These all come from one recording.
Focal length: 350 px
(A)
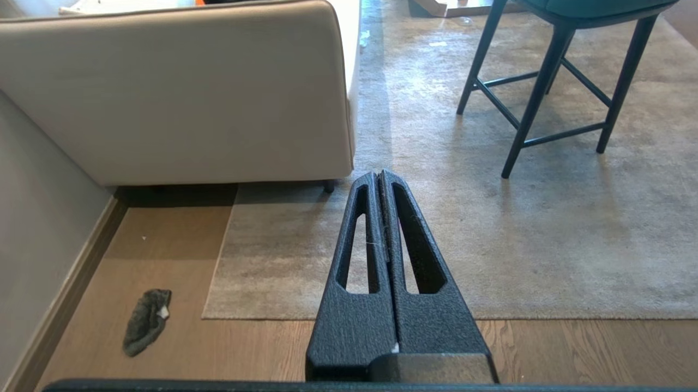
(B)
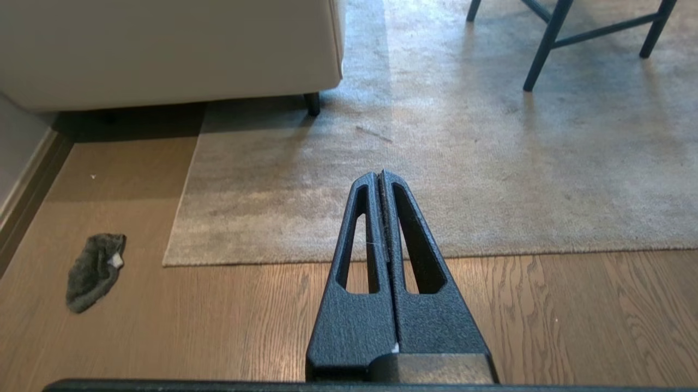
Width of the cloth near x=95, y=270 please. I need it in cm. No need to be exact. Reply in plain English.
I'd say 11 cm.
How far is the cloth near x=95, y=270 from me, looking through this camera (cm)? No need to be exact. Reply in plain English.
Depth: 81 cm.
